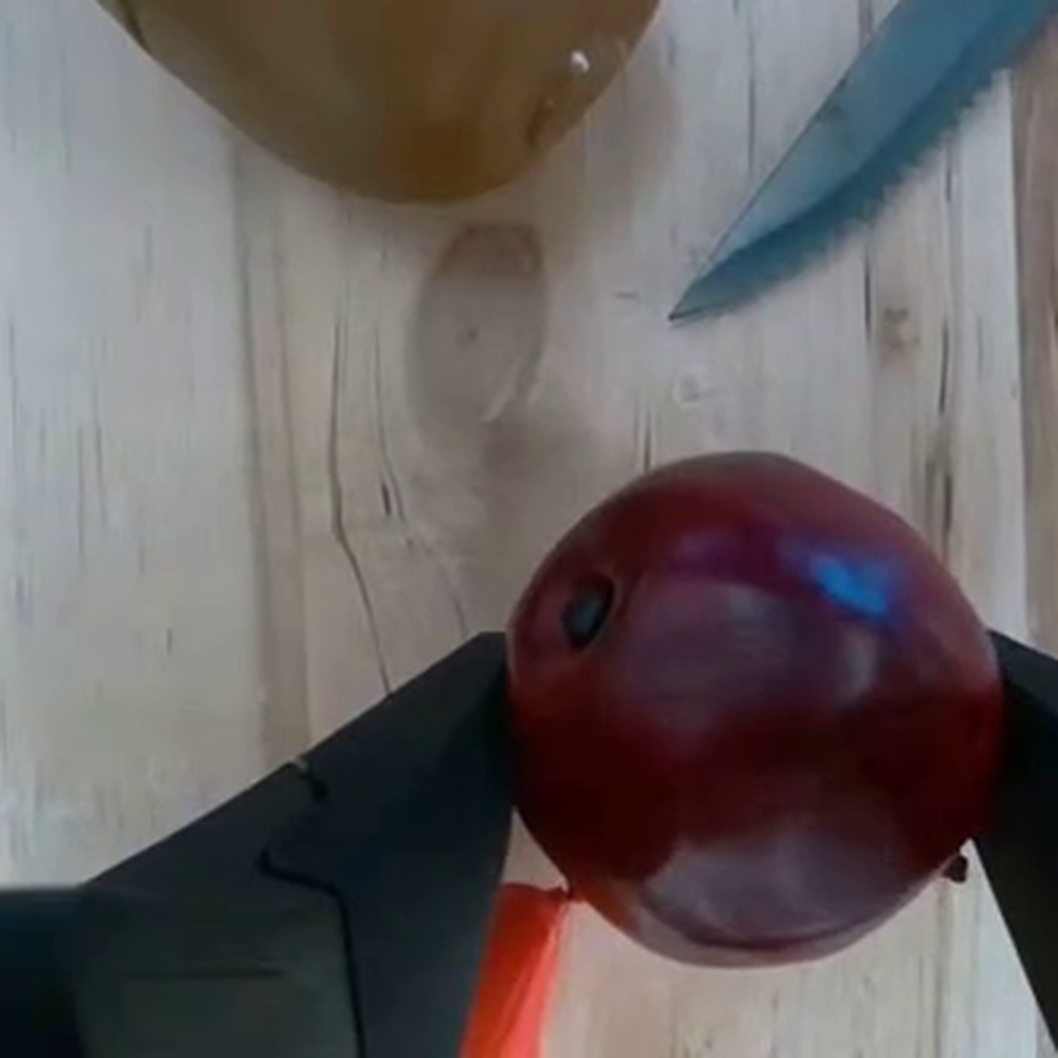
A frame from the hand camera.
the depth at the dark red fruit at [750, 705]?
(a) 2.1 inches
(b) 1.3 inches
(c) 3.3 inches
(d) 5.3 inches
(c)
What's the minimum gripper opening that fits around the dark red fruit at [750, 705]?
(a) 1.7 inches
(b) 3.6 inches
(a)
